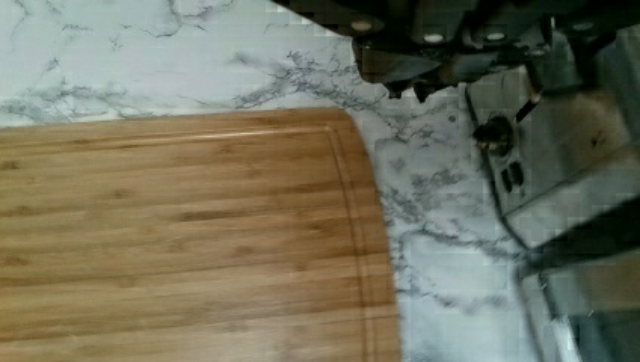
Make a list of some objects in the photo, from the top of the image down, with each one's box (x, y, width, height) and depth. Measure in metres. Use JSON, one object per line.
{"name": "stainless steel appliance", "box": [466, 27, 174, 335], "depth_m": 0.272}
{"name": "wooden cutting board", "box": [0, 109, 398, 253], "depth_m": 0.344}

